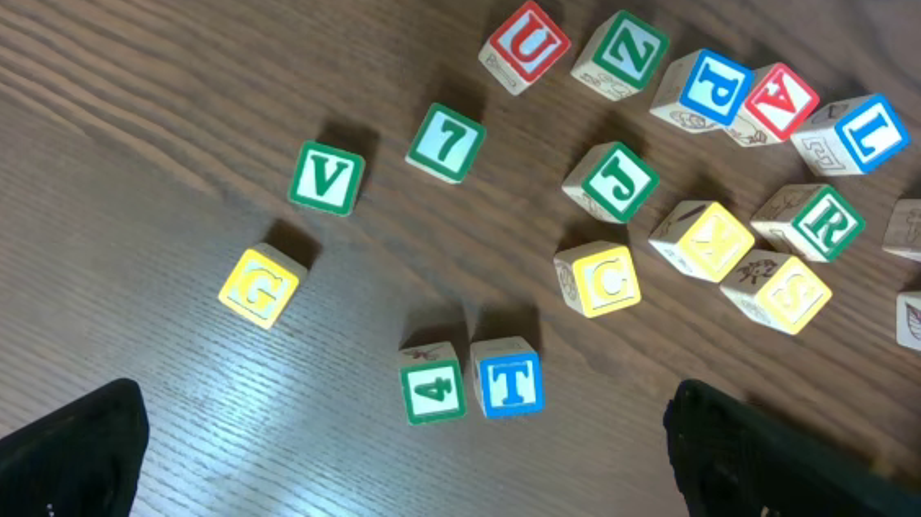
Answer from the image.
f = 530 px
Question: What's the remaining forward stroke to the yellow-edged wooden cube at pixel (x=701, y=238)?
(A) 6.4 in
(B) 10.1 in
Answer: (A) 6.4 in

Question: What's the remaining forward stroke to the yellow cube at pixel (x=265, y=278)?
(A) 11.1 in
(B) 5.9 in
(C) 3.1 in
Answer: (B) 5.9 in

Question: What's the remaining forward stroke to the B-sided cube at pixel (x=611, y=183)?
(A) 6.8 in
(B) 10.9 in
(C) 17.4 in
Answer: (A) 6.8 in

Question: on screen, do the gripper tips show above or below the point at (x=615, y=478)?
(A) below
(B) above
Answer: (B) above

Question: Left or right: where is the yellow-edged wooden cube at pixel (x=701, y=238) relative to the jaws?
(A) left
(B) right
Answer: (B) right

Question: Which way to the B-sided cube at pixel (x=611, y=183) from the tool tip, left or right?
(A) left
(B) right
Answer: (B) right

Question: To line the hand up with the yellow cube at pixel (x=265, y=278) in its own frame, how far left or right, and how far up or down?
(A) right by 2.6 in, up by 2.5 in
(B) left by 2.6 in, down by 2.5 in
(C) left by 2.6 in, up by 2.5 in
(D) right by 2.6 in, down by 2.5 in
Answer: (B) left by 2.6 in, down by 2.5 in

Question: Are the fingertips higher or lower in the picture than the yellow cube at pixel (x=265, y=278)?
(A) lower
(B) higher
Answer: (A) lower

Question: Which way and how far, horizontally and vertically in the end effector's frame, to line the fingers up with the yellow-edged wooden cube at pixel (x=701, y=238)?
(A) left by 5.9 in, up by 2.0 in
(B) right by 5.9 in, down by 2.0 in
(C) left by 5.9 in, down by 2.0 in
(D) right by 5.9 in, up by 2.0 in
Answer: (B) right by 5.9 in, down by 2.0 in

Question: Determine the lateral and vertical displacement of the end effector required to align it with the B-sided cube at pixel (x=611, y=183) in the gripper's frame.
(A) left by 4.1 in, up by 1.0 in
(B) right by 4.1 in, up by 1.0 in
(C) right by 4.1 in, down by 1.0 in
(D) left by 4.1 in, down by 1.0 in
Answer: (C) right by 4.1 in, down by 1.0 in

